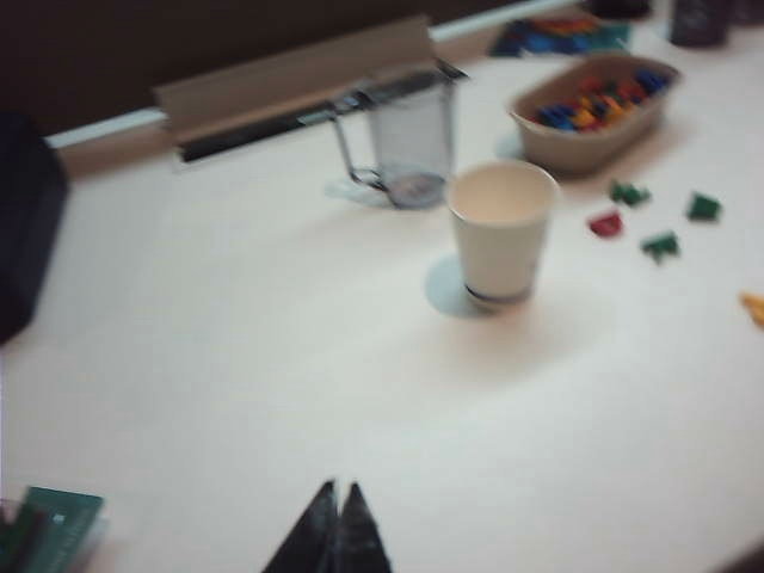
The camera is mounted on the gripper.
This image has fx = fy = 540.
Operator: I need to know whether the paper cup is less than 0.2 m from the hand's fingertips. Return JSON.
Robot: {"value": false}
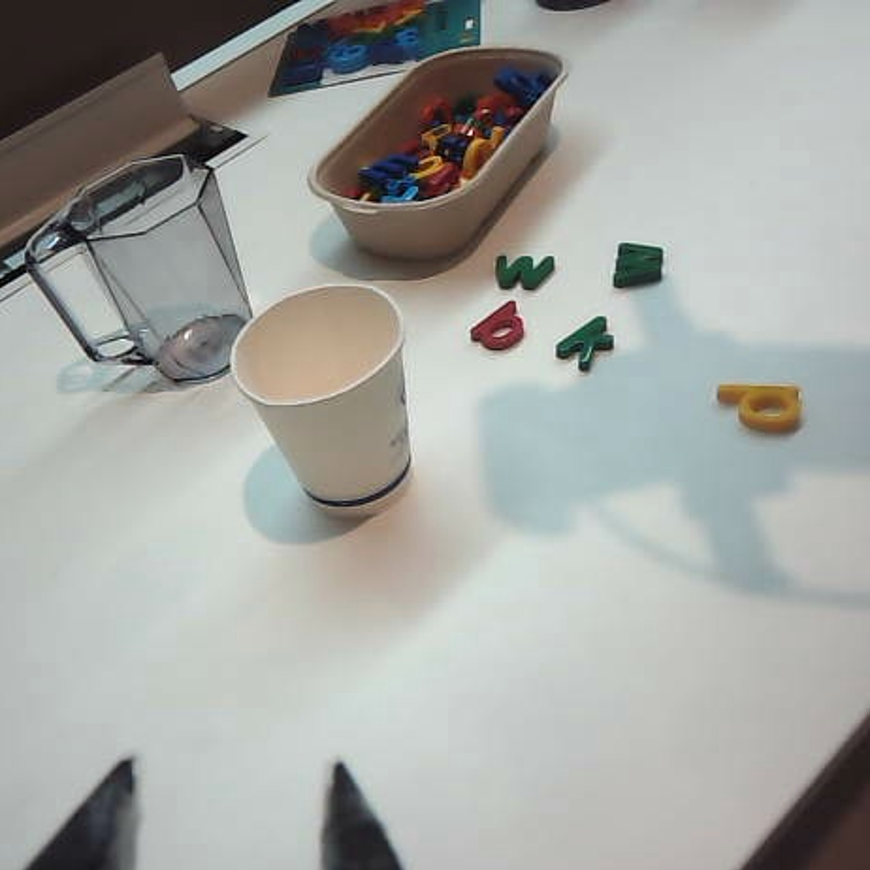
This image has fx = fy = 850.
Operator: I need to know whether the paper cup is less than 0.1 m from the hand's fingertips. Return JSON.
Robot: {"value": false}
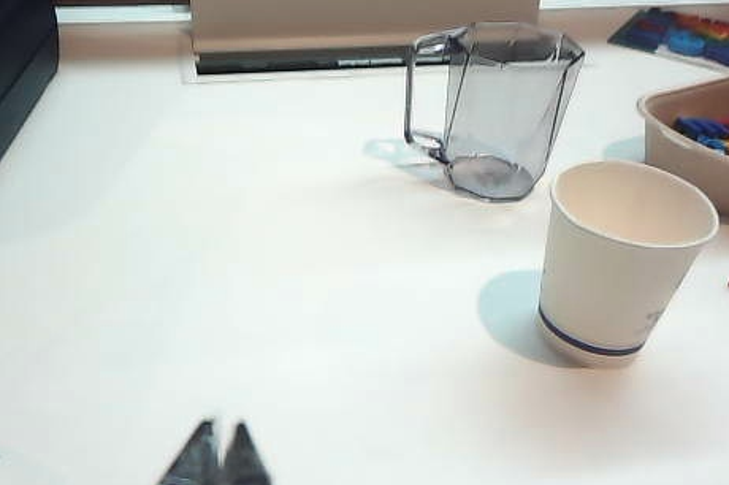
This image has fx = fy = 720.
Operator: I need to know whether the paper cup is less than 0.47 m from the hand's fingertips. Return JSON.
Robot: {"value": true}
